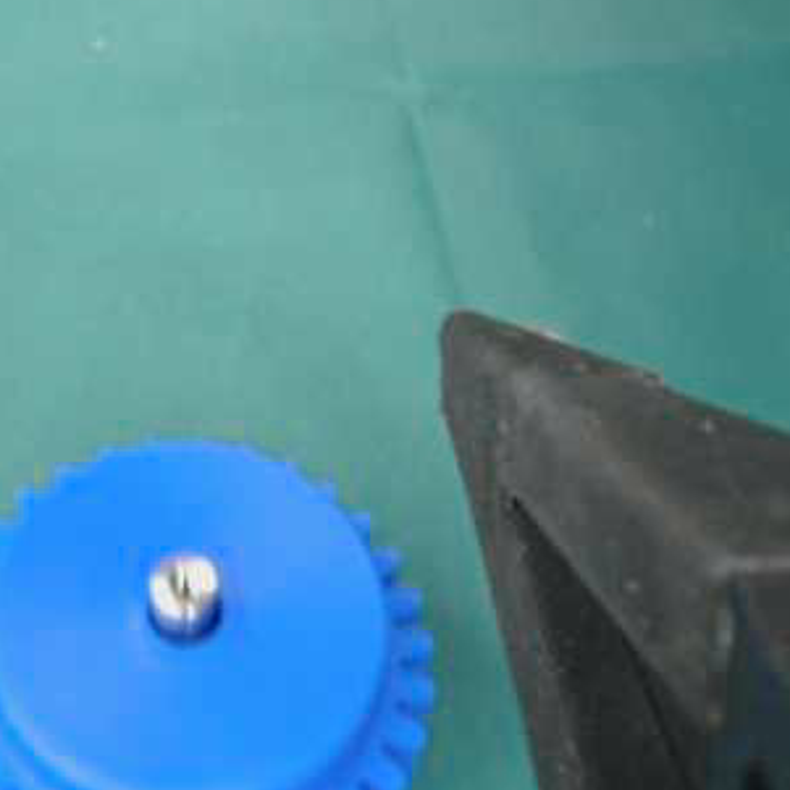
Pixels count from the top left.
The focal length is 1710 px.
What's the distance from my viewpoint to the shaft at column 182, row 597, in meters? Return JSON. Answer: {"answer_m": 0.289}
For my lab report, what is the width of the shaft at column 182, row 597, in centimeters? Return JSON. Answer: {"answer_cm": 1.2}
